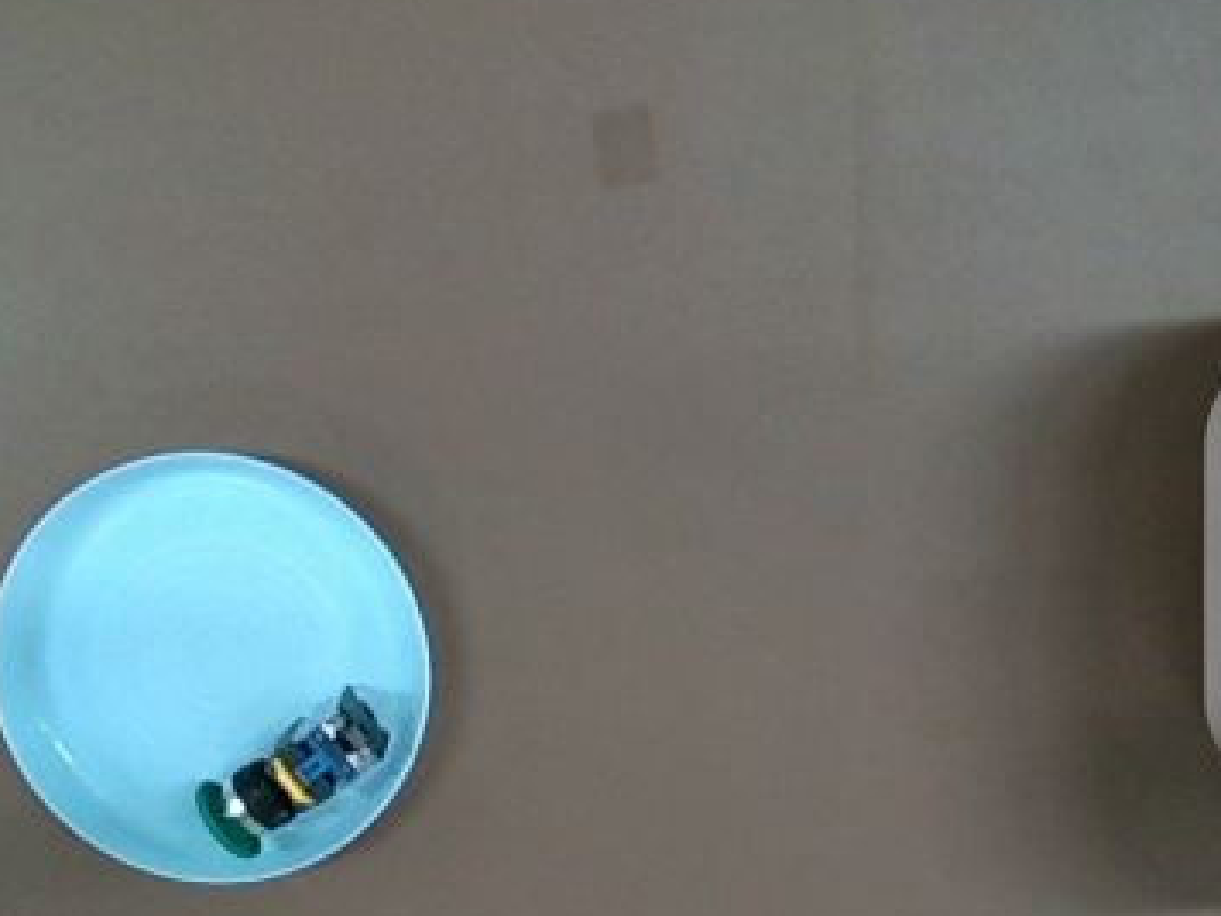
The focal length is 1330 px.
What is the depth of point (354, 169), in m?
0.54
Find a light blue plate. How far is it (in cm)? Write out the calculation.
Location: (190, 598)
Edges: (210, 454), (210, 879)
Span in the image = 879 − 454 = 425 px
Real span ≈ 18.2 cm
Depth = focal length × real span / span in the image = 1330 × 18.2 / 425 = 57.0 cm
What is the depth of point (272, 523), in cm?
55.8
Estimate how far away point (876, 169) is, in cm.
53.4
